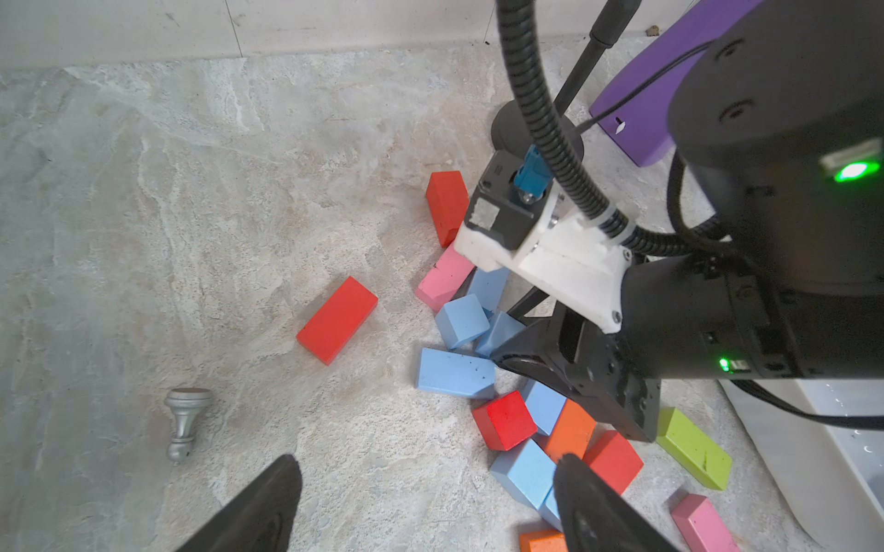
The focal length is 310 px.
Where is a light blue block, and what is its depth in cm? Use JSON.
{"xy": [449, 372], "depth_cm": 22.9}
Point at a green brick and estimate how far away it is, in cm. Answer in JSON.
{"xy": [683, 439], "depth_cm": 25.2}
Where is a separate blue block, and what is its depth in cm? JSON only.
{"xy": [462, 323], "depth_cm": 23.0}
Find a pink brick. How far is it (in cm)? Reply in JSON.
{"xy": [704, 531], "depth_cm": 23.0}
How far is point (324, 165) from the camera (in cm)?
28.8
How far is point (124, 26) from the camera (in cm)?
28.1
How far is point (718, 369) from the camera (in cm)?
12.1
